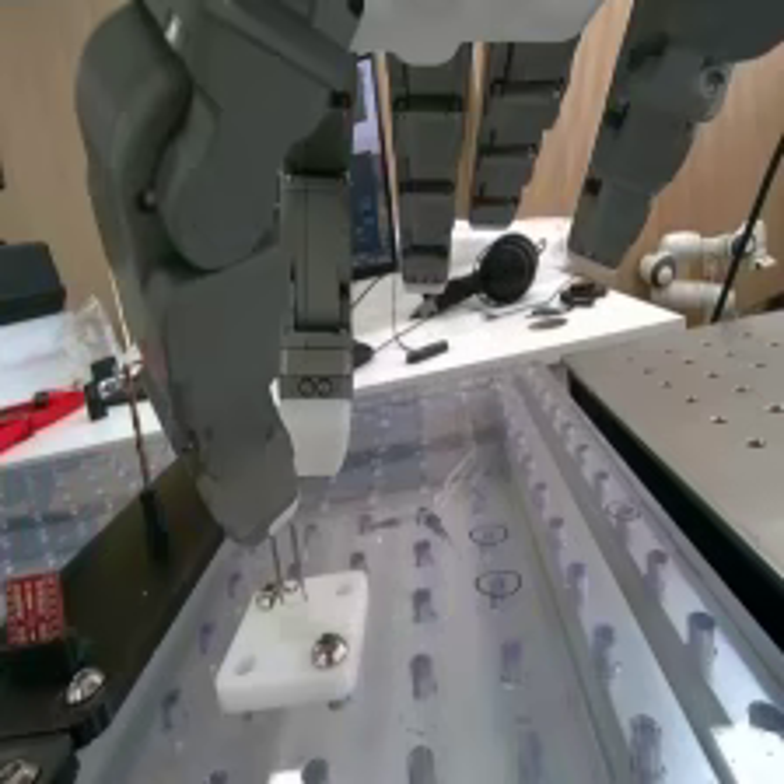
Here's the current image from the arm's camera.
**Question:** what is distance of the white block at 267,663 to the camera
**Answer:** ~13.3 centimetres

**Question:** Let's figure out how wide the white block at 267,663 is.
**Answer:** ~3.9 centimetres

